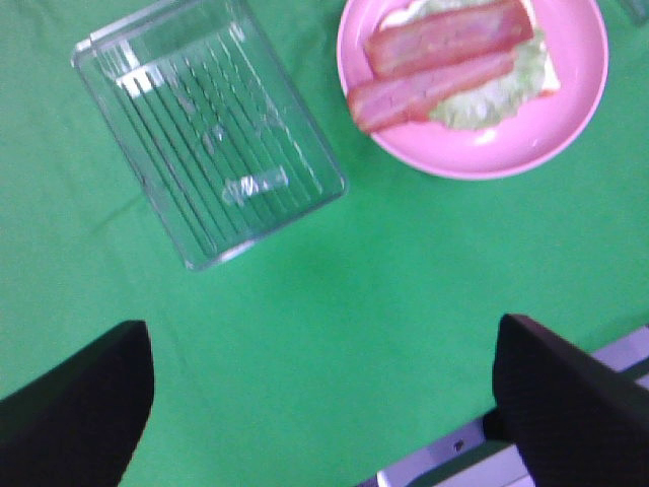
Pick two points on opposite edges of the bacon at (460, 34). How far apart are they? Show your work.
Physical size ~ 12.8 cm
Endpoints: (367, 55), (529, 20)
Size in pixels = sqrt((529 - 367)**2 + (55 - 20)**2) = 166 px
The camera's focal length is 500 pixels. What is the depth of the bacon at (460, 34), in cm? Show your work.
Depth = focal length * physical size / size in pixels = 500 * 12.8 / 166 = 38.6 cm
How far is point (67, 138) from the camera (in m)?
0.414
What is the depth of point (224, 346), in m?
0.399
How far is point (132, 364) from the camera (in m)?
0.107
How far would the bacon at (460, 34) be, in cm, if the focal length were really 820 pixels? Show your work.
Depth = focal length * physical size / size in pixels = 820 * 12.8 / 166 = 63.2 cm
